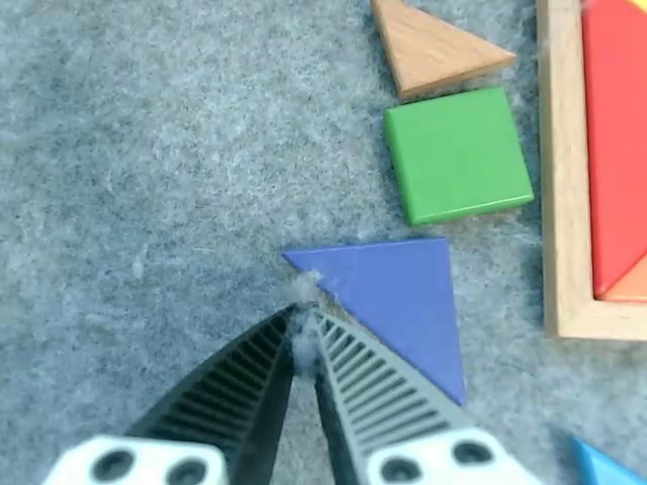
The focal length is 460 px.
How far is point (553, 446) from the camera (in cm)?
12.7
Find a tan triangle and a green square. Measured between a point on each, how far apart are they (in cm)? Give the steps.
Tan triangle: at (432, 55), depth ≈ 13.4 cm
Green square: at (459, 164), depth ≈ 12.9 cm
Offset across the image ≈ 3.3 cm
Depth offset = 13.4 − 12.9 = 0.5 cm
Distance = √(offset across the image² + depth offset²) = √(3.3² + 0.5²) = 3.3 cm
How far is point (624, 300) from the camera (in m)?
0.121
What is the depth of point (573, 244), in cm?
12.4
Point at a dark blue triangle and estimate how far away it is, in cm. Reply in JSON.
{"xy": [394, 285], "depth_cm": 12.7}
